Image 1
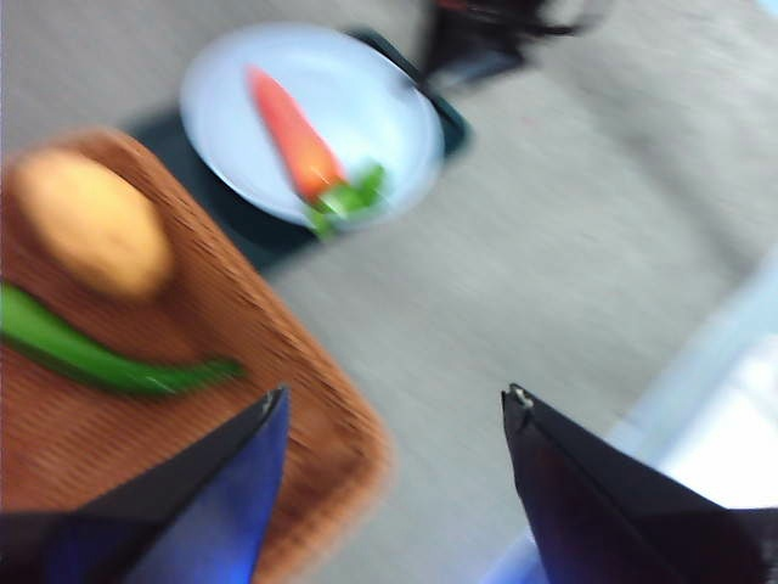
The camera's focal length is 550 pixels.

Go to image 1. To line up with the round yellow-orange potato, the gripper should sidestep left.
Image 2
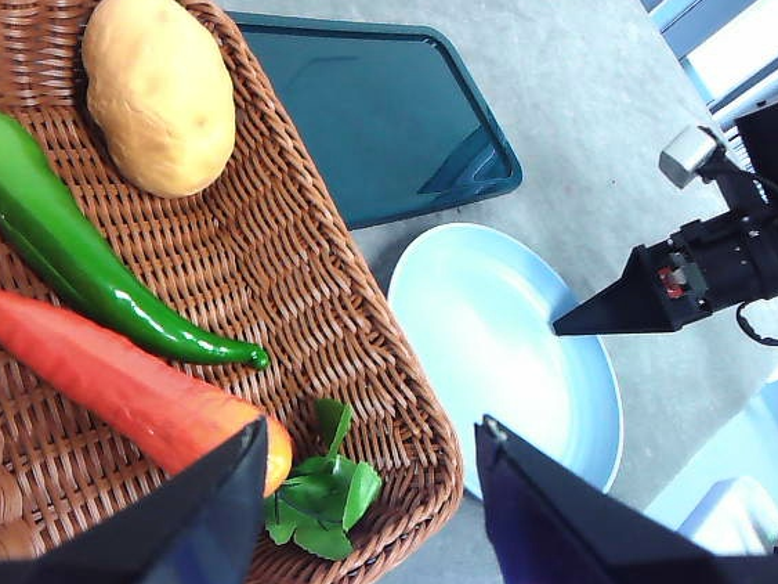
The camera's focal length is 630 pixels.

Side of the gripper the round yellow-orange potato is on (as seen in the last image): left
